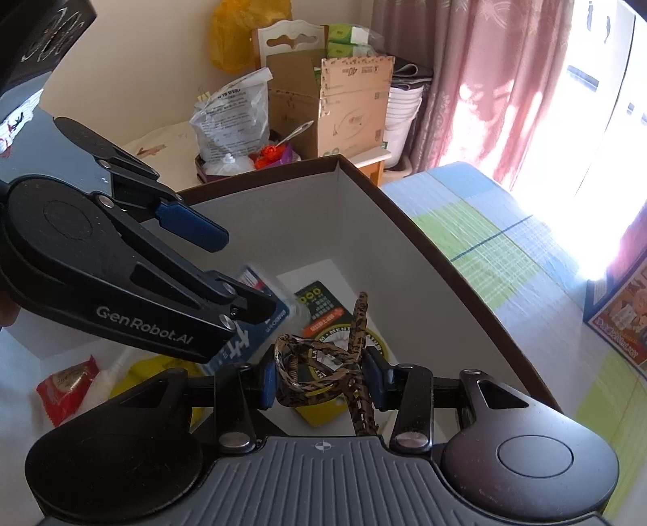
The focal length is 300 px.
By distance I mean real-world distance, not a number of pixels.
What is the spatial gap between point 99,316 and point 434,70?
4.722 ft

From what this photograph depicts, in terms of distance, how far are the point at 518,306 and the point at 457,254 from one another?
0.292ft

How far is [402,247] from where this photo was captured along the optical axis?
173 mm

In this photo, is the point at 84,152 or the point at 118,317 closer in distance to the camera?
the point at 118,317

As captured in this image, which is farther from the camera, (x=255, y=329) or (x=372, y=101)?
(x=372, y=101)

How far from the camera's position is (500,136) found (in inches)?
39.82

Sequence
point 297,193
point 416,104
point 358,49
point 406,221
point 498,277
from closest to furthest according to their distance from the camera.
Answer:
1. point 406,221
2. point 297,193
3. point 498,277
4. point 358,49
5. point 416,104

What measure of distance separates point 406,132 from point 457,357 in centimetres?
132.8

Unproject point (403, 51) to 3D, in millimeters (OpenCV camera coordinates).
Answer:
(413, -1165, 1180)

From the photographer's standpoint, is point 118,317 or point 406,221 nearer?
point 118,317

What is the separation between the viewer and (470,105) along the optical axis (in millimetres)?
1037

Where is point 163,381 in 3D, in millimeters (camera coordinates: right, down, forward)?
(-49, 31, 79)

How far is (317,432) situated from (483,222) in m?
0.318

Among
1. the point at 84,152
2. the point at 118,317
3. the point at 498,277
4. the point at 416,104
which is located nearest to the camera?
the point at 118,317

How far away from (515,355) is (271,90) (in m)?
1.037

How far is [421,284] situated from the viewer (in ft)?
0.544

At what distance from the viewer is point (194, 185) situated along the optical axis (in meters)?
0.855

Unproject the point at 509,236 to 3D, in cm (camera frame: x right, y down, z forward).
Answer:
(24.1, -5.5, 33.3)

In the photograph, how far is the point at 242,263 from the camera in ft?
0.832

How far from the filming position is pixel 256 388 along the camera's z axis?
3.58 inches

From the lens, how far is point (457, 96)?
3.393ft

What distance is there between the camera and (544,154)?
909 mm

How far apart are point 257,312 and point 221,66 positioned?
1.313 m
